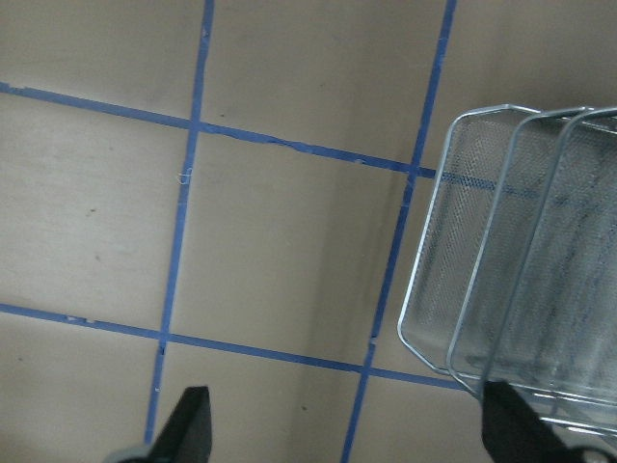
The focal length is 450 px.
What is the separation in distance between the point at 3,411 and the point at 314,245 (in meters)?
0.42

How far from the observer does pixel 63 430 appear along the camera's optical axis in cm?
53.6

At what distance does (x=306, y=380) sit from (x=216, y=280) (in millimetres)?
161

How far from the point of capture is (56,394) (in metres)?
0.53

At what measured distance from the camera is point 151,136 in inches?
18.53

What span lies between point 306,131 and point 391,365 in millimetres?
288

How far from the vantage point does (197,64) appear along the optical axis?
0.46 m

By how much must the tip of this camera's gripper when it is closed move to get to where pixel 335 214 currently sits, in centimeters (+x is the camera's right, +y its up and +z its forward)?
(1.6, 7.6, 33.3)

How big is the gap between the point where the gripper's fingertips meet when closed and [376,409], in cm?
41.9

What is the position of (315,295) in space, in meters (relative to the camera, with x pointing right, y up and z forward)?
(0.006, -0.073, 0.512)

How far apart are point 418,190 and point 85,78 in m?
0.37

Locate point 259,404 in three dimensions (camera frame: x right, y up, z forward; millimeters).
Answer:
(-61, -207, 537)

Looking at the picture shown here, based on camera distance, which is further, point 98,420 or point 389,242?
point 98,420

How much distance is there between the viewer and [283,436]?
0.55 m

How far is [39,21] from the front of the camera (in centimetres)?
44.5

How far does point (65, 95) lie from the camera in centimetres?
45.9

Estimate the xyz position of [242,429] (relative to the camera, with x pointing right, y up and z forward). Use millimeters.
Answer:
(-82, -240, 543)

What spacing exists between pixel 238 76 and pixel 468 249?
1.018 feet

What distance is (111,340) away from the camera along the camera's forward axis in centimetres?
51.5

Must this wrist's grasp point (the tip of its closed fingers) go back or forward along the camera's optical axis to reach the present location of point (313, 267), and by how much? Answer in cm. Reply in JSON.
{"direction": "forward", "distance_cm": 34.5}

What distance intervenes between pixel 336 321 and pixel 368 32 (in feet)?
1.03

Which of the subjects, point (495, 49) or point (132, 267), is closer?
point (495, 49)

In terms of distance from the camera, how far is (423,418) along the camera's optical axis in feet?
1.79

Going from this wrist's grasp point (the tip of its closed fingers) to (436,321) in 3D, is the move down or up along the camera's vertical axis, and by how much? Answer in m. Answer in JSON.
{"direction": "down", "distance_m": 0.047}

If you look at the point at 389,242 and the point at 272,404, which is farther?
the point at 272,404
